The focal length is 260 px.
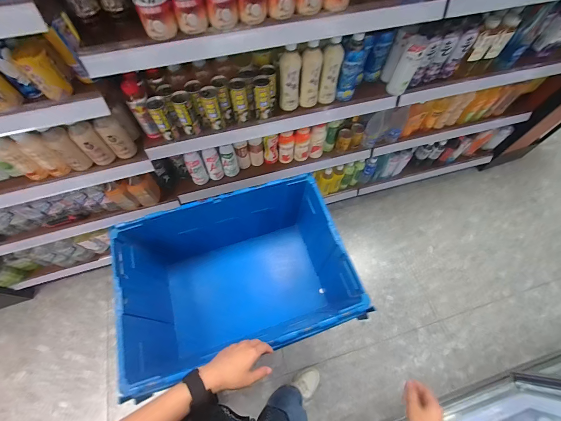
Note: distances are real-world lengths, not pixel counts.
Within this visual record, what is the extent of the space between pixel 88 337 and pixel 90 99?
1.190 m

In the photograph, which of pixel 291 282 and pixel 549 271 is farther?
pixel 549 271

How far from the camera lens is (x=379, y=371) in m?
1.156

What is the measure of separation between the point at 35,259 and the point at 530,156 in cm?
275.3

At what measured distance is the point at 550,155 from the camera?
164.5 cm

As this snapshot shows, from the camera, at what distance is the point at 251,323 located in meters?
0.910

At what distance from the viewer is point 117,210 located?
3.479 feet

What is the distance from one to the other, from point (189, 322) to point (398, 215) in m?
1.225

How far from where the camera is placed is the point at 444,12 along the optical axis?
673mm

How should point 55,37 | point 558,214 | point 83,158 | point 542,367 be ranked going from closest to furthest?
1. point 55,37
2. point 83,158
3. point 542,367
4. point 558,214

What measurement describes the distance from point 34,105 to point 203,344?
81.1cm

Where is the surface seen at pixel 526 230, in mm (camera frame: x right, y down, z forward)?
(1384, 115, 1448)

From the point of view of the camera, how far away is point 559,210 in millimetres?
1519

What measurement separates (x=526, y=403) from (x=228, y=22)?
1545 mm

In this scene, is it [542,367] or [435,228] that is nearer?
[542,367]

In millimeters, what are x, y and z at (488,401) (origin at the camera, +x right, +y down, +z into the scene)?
(810, 742, 1000)

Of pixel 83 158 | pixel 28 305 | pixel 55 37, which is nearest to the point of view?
pixel 55 37

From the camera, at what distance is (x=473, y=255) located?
140.6cm

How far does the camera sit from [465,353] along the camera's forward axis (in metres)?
1.187

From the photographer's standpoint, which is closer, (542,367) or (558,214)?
(542,367)

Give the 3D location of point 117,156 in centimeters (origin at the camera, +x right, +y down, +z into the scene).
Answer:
(-51.9, -17.3, 81.9)

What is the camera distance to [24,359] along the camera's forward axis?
1183 millimetres

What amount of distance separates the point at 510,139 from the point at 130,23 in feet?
5.968
